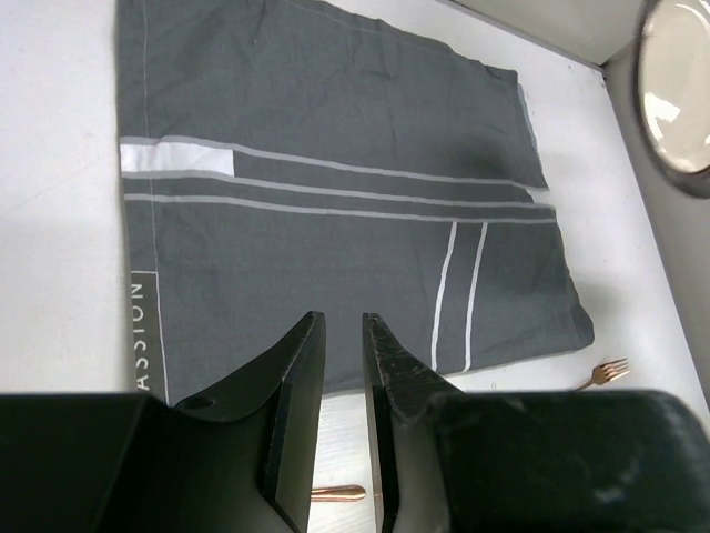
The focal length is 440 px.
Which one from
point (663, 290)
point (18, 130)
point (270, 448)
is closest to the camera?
point (270, 448)

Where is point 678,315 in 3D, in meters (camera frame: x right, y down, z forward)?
(0.550, 0.074, 0.738)

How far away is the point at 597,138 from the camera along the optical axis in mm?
753

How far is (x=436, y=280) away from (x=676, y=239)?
58.8 centimetres

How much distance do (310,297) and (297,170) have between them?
12.1 centimetres

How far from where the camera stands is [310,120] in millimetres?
429

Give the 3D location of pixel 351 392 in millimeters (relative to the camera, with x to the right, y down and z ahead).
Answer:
(-6, 106, 385)

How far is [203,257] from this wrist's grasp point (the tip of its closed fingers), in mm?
228

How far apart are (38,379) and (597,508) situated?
335 millimetres

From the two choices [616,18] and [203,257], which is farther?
[616,18]

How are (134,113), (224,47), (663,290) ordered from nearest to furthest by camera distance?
(134,113) < (224,47) < (663,290)

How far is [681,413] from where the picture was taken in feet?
0.109

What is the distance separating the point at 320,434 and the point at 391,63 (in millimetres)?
415

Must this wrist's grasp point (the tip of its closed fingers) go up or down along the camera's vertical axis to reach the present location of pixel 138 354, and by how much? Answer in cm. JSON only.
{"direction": "down", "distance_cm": 4.1}

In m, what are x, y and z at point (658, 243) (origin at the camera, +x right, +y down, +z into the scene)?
(0.561, -0.054, 0.802)

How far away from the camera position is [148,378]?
0.299 meters

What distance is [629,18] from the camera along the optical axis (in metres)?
0.769

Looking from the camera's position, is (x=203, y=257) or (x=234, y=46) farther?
(x=234, y=46)

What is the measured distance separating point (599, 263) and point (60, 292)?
0.667 metres

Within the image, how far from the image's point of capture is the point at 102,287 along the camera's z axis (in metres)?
0.307

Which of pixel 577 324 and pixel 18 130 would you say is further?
pixel 577 324

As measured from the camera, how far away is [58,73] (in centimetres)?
33.1

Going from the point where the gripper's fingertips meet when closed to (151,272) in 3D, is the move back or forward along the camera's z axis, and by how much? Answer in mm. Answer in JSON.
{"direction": "forward", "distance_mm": 172}

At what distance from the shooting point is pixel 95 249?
31.1cm

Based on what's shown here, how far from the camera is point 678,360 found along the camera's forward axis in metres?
0.691

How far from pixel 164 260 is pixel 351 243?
0.551 ft

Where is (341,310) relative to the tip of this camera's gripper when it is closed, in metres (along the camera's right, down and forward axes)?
(-0.010, 0.018, 0.245)
